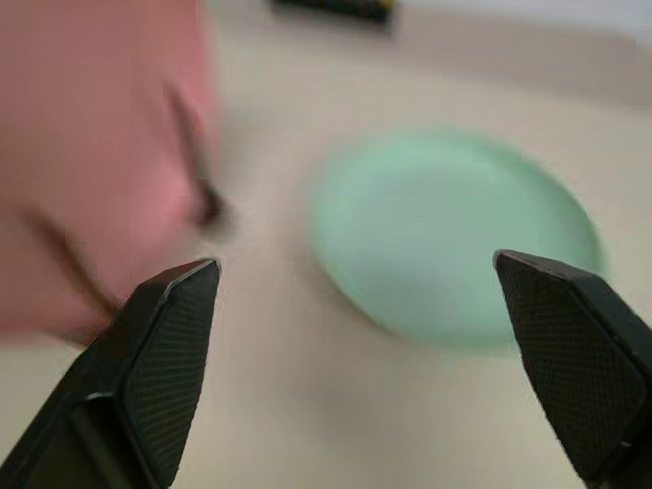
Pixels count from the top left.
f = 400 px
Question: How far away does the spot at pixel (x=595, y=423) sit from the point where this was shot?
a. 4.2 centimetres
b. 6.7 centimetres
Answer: b

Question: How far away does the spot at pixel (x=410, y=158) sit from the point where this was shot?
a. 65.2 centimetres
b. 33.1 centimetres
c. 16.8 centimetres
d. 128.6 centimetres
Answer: b

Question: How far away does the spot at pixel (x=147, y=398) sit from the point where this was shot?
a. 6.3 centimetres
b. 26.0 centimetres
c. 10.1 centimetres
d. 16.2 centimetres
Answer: a

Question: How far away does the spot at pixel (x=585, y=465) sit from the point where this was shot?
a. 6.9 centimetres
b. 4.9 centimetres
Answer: a

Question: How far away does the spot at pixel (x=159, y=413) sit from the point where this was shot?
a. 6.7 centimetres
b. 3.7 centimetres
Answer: a

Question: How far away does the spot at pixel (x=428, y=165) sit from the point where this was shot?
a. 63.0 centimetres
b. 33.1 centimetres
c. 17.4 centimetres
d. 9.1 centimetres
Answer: b

